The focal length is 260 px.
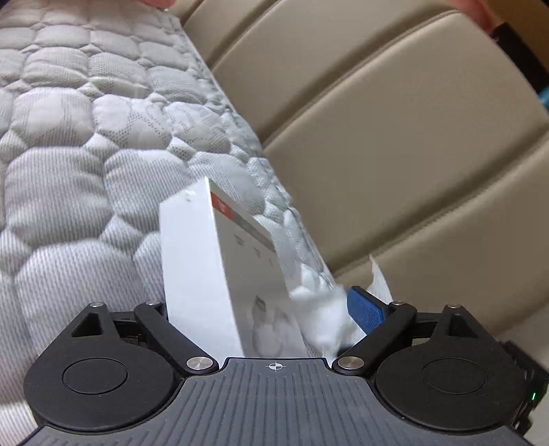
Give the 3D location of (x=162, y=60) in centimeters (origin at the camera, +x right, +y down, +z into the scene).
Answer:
(-13.9, -20.5, 24.8)

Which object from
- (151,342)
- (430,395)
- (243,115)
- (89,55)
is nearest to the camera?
(430,395)

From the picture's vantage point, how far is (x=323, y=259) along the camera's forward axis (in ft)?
0.969

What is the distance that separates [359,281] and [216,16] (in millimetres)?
485

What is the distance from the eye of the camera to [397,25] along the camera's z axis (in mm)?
205

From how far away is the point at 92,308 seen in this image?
80 millimetres

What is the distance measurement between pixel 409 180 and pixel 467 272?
0.385 feet

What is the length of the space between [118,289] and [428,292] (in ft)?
0.912

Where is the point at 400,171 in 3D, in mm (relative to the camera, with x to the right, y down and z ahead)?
(128, -55, 237)

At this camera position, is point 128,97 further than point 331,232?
No

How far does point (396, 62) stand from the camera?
21.8 cm

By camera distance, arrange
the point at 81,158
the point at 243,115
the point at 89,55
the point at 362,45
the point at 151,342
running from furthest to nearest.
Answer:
the point at 243,115 > the point at 362,45 > the point at 89,55 > the point at 81,158 > the point at 151,342

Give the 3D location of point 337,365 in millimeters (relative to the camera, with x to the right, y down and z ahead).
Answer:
(17, 39, 62)

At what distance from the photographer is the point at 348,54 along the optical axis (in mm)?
243

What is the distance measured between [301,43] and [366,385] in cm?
35.2

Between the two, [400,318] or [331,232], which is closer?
[400,318]

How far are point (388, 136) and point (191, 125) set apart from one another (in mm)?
197

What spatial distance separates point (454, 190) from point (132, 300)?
27.8 cm

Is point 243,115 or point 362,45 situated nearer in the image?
point 362,45

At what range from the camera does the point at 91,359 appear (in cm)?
5.2

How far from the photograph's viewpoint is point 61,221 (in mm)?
102

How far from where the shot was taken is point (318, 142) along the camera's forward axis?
0.282m

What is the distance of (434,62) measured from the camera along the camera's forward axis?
0.195 m
